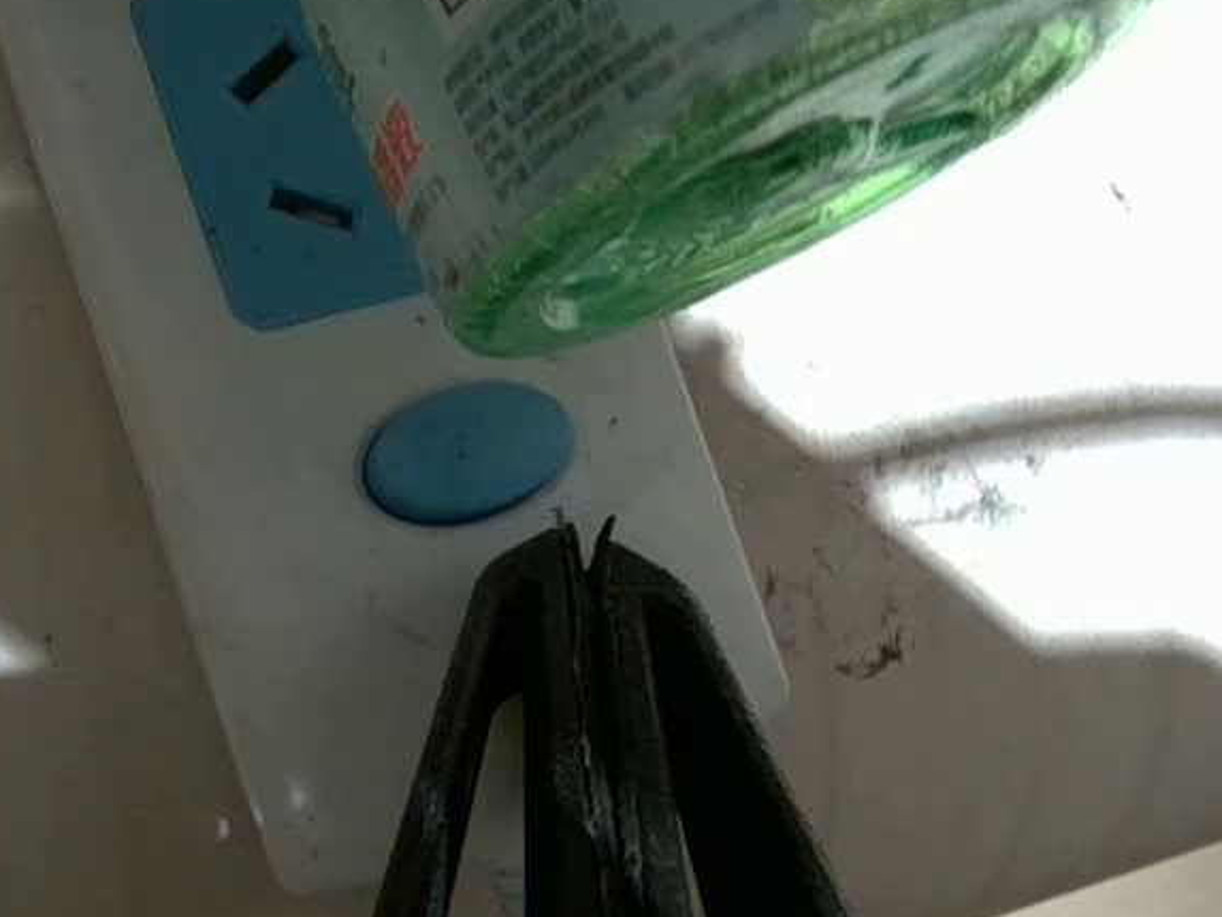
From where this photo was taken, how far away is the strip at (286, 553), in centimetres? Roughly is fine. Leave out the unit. 14
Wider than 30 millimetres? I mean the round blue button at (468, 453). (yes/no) No.
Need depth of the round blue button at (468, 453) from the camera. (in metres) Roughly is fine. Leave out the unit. 0.15
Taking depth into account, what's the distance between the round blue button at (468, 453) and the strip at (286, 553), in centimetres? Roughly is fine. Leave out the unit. 2
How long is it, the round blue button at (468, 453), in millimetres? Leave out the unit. 25
